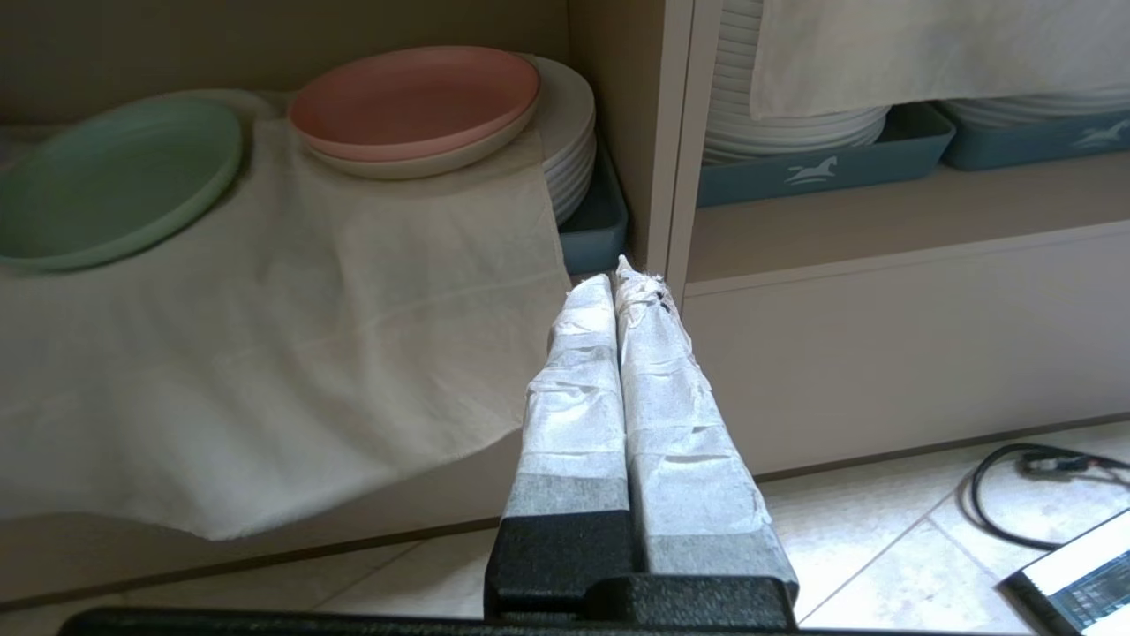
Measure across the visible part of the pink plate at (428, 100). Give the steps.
Real size ≈ 17.8 cm
Opposite edges: (293, 126), (539, 80)
Size in the image = √((539 - 293)² + (126 - 80)²) = 250 px
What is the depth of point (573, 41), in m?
0.57
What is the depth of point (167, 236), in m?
0.39
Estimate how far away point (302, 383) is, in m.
0.40
